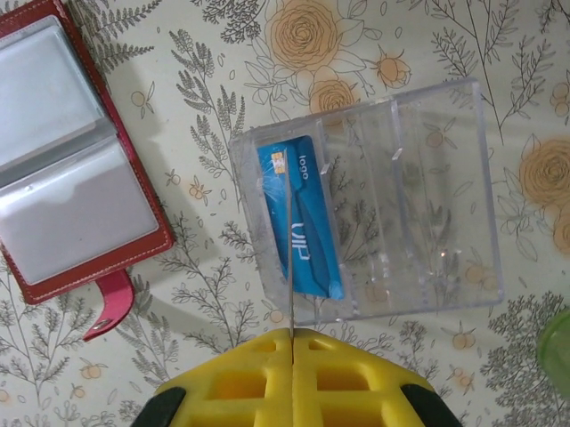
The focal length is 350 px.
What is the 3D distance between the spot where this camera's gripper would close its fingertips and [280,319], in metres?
0.141

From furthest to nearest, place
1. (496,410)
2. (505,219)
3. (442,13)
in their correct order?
(496,410), (505,219), (442,13)

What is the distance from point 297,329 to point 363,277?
0.143 meters

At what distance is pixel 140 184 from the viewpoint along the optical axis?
8.16 inches

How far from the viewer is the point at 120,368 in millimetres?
237

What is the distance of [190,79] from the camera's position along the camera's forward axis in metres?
0.204

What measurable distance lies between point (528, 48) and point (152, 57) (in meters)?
0.218

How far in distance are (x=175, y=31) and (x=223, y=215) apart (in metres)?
0.111

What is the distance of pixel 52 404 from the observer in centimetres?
24.3

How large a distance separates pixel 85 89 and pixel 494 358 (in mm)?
307

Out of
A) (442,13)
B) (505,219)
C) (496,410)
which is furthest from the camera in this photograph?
(496,410)

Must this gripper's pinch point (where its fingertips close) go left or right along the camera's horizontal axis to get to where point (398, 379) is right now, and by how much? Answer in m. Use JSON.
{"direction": "right", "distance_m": 0.019}

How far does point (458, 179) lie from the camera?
0.212m

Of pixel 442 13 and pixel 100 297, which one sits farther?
pixel 100 297

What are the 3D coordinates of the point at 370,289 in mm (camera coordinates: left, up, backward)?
(-53, -49, -225)

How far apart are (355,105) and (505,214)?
0.381ft

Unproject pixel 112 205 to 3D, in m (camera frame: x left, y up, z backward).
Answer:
(0.106, 0.004, -0.209)

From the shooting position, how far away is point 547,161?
209 mm

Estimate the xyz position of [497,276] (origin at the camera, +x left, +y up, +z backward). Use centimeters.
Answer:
(-13.5, -4.1, -22.2)

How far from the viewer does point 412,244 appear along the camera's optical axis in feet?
0.718

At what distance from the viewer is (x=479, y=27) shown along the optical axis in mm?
197

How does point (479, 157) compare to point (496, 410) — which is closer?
point (479, 157)

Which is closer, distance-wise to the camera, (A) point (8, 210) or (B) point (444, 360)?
(A) point (8, 210)

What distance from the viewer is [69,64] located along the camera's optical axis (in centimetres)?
19.2

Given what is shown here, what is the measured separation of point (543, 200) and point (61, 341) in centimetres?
32.8

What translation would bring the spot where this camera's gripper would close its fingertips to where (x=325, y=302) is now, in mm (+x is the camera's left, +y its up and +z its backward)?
(-23, -22, -130)

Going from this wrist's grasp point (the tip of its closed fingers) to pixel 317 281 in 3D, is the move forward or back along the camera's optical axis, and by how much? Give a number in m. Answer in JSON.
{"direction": "forward", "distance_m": 0.094}
